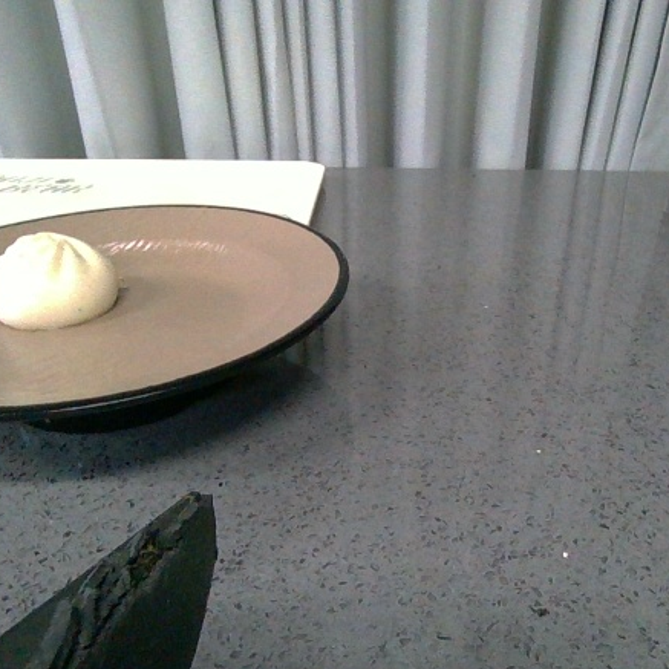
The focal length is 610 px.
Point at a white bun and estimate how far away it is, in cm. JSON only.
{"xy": [51, 282], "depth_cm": 27.6}
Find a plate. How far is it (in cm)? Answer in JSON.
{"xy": [224, 287], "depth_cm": 32.8}
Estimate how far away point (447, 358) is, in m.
0.320
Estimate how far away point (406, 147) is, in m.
0.716
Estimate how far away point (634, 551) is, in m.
0.205
